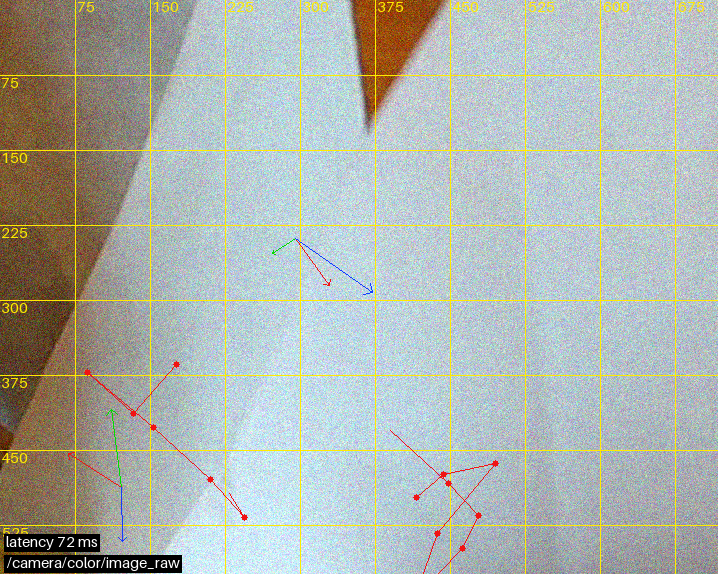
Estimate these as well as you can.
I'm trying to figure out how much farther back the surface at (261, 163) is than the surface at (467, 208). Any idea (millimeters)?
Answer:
36 mm.
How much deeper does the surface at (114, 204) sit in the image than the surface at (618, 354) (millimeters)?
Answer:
77 mm.
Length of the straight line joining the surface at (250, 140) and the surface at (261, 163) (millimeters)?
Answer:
4 mm.
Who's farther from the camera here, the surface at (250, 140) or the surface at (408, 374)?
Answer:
The surface at (250, 140).
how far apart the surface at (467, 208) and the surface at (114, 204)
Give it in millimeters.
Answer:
83 mm.
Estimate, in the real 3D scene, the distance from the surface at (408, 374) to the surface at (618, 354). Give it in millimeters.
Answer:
25 mm.
